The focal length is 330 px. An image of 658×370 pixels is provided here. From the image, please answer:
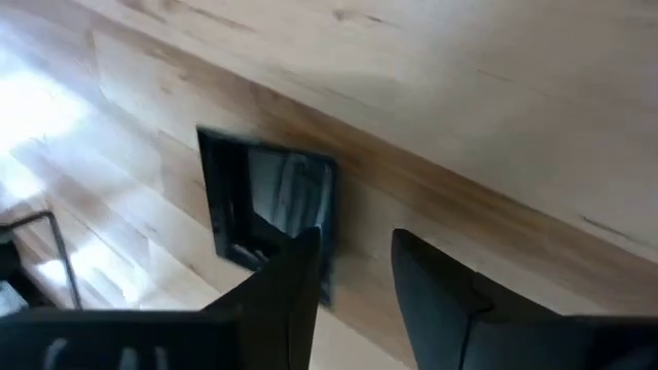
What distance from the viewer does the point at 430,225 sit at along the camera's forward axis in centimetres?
11.0

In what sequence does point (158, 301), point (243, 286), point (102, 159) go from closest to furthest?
point (243, 286) → point (102, 159) → point (158, 301)

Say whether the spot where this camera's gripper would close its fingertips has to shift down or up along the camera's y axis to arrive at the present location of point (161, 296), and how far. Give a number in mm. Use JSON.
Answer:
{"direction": "down", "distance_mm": 62}

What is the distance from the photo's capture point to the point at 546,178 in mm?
87

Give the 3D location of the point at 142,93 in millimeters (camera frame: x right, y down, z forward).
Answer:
(-96, -48, 167)

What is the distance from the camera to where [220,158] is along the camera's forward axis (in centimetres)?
13.1

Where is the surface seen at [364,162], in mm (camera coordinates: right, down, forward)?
(11, -9, 115)

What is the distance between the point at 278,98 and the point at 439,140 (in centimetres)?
6.1

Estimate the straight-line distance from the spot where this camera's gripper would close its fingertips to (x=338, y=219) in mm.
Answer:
23

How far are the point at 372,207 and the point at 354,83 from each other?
43 millimetres

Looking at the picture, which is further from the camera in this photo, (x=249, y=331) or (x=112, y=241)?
(x=112, y=241)

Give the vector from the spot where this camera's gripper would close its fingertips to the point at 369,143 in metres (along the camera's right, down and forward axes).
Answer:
(0.003, -0.034, 0.001)

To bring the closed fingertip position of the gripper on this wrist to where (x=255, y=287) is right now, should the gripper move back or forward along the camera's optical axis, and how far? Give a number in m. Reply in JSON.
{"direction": "back", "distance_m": 0.044}

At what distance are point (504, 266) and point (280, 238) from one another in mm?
81

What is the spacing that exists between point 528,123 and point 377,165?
0.05 metres

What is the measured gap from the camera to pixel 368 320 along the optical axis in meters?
0.14

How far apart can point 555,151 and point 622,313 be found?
0.161 feet

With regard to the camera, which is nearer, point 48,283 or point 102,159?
point 102,159

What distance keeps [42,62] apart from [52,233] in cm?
19.9

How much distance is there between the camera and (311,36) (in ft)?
0.35

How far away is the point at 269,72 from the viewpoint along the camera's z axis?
122mm

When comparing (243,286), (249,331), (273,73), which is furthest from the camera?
(273,73)

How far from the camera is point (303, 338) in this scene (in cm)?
7.4

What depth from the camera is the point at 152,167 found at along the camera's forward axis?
0.617ft

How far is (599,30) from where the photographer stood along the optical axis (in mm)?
72

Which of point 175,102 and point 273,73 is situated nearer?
point 273,73

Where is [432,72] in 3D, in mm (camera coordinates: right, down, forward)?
(28, -32, 93)
